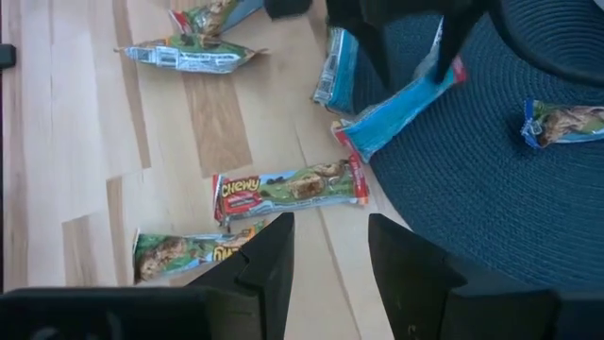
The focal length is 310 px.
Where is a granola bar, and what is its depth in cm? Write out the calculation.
Pixel: (288, 190)
Edges: (214, 199), (363, 178)
Span in the image = √((363 − 214)² + (199 − 178)²) = 150 px
Real span ≈ 11.9 cm
Depth = focal length × real span / span in the image = 310 × 11.9 / 150 = 24.6 cm
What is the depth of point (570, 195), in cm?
23.4
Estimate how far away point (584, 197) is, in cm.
23.3
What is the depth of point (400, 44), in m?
0.28
